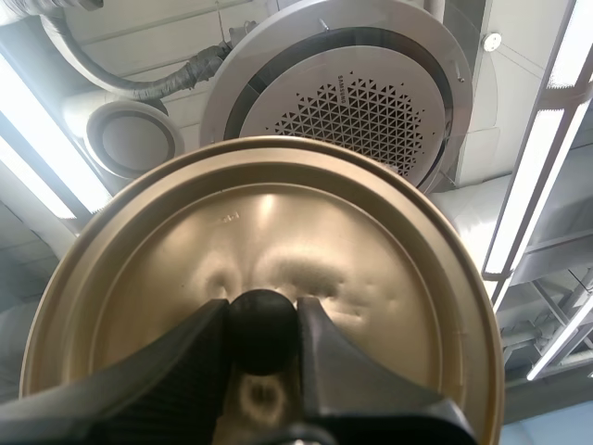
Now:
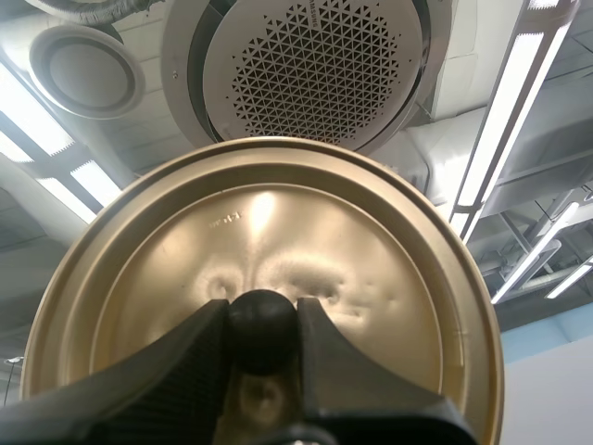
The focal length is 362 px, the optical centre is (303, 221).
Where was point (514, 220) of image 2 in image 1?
[547, 289]
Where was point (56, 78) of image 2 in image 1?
[107, 145]
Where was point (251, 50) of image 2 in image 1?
[283, 123]
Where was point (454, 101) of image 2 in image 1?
[479, 168]
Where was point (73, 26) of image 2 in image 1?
[127, 101]
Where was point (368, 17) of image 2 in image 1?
[393, 95]
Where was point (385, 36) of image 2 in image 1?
[410, 111]
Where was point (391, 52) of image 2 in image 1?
[415, 125]
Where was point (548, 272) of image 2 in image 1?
[590, 347]
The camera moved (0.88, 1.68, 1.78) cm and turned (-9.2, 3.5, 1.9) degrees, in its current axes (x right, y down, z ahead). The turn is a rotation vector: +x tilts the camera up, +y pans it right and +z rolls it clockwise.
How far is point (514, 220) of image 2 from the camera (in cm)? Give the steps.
Same point in image 1: (547, 289)
Lens distortion: small
With the camera's turn undone = (547, 289) rotated by (9.2, -3.5, -1.9) degrees = (514, 221)
Parallax in y = 221 − 220 = 1 px, too small to triangulate
Depth ≈ 396.1 cm
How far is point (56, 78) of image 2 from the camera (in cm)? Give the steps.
Same point in image 1: (107, 145)
Lens distortion: small
With the camera's turn undone = (107, 145) rotated by (9.2, -3.5, -1.9) degrees = (63, 85)
Parallax in x = 63 − 56 = 7 px, too small to triangulate
Depth ≈ 110.8 cm
